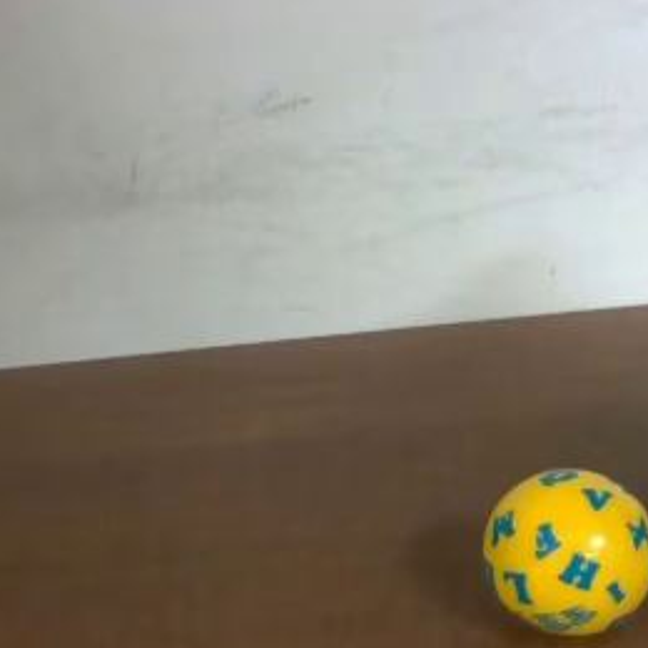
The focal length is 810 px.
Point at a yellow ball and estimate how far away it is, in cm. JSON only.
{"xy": [567, 544], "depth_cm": 31.4}
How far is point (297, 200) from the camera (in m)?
0.598
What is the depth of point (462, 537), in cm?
40.5
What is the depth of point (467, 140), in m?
0.575
